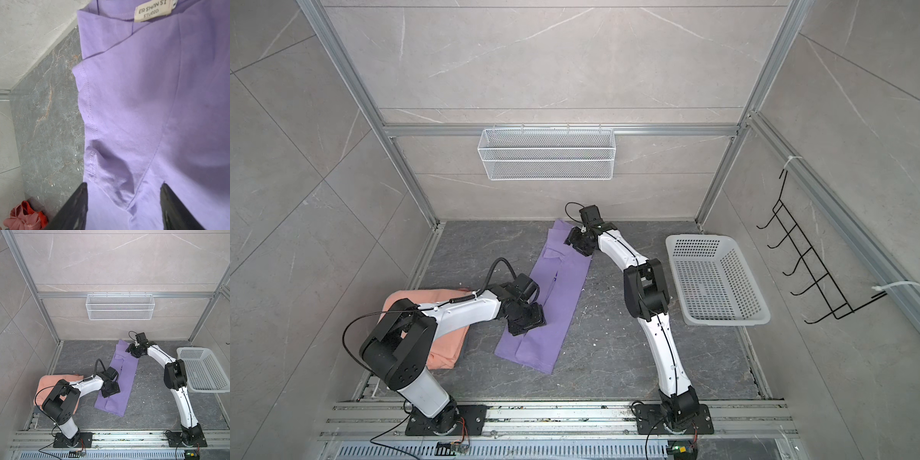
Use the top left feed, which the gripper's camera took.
TCP approach distance the neck label at pixel 153,11 (m)	0.085
wrist-cam TCP alignment to the neck label at pixel 153,11 (m)	right by 0.029, up by 0.114
